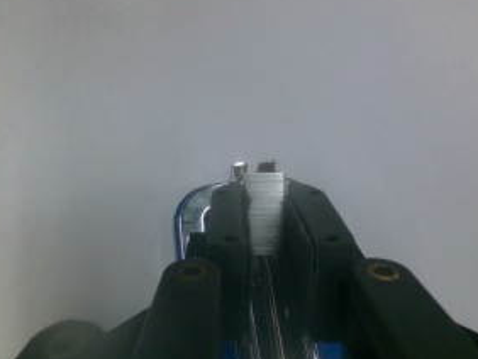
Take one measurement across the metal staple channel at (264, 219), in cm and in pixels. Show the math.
True size ≈ 2.1 cm
Opposite edges: (264, 173), (264, 254)
Apparent size = 254 − 173 = 81 px
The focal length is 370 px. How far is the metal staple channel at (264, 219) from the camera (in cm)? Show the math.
Distance = focal length × true size ÷ apparent size = 370 × 2.1 ÷ 81 = 9.6 cm
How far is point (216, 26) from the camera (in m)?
0.189
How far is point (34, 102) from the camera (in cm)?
16.8
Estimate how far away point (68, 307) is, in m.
0.136
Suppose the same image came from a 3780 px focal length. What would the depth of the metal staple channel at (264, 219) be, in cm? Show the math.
Distance = focal length × true size ÷ apparent size = 3780 × 2.1 ÷ 81 = 98.0 cm
